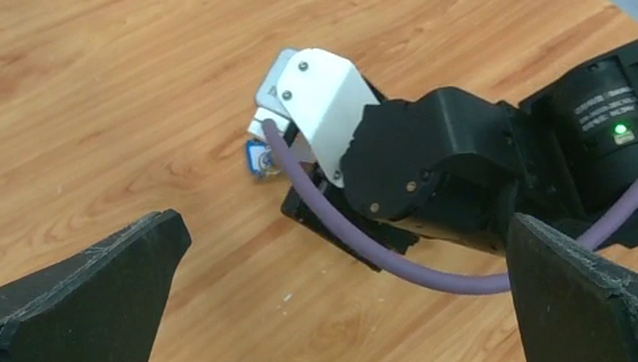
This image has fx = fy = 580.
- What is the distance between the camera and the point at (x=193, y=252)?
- About 49.7 cm.
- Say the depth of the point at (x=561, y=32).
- About 68.9 cm.
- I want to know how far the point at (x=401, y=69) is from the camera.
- About 62.8 cm.
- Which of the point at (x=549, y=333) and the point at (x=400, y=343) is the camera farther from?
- The point at (x=400, y=343).
